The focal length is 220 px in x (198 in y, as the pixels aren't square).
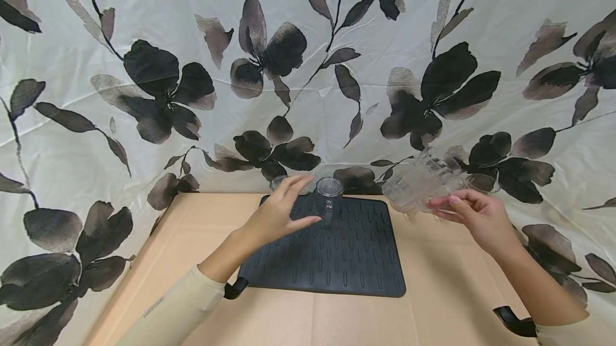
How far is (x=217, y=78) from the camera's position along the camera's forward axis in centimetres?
48.5

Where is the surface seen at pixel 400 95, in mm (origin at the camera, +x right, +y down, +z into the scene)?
(193, -182, 475)

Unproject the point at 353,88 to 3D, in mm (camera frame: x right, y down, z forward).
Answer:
(96, -202, 483)

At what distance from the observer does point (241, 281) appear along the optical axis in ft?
1.38

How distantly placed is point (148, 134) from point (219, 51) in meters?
0.27

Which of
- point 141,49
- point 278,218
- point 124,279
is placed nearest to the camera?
point 278,218

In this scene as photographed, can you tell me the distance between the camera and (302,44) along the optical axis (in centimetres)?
39.4

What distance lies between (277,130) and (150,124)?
0.941ft

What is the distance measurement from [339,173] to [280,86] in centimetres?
33.5

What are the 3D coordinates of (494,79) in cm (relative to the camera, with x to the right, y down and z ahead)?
(37.3, -20.9, 45.3)

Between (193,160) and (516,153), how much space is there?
88.0cm

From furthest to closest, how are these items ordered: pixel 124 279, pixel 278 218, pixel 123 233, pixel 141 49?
pixel 124 279 → pixel 123 233 → pixel 141 49 → pixel 278 218

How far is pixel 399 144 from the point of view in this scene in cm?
58.7

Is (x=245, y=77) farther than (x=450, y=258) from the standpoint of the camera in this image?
No

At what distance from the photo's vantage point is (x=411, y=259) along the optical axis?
1.898ft

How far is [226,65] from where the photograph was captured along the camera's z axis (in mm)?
456

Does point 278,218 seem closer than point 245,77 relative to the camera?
Yes

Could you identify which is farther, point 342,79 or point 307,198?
point 307,198

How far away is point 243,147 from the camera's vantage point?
58.5 cm

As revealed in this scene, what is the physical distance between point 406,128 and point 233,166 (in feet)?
1.56

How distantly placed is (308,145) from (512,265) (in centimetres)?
46.3

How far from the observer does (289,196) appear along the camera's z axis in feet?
1.26

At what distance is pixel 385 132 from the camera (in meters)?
0.55
